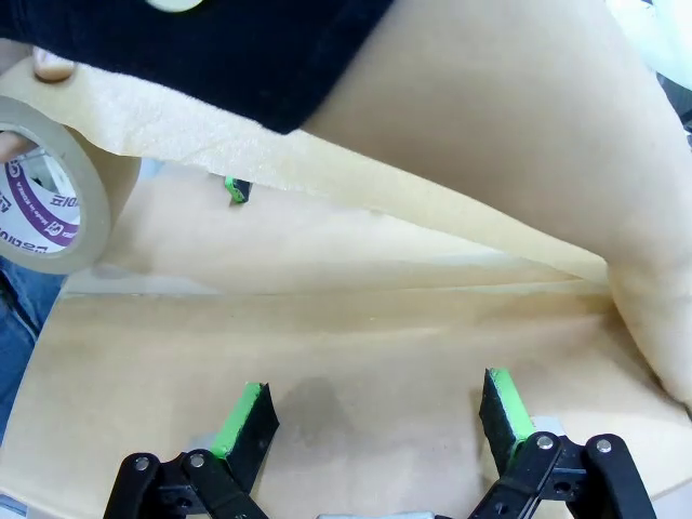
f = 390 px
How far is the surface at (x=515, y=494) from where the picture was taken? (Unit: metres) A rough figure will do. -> 0.07
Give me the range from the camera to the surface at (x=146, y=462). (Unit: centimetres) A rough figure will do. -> 9
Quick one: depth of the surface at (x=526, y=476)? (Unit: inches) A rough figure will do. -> 3
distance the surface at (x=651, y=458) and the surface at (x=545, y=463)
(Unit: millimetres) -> 112
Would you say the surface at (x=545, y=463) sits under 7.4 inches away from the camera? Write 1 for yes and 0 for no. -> 1
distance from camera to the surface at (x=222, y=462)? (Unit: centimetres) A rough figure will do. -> 10
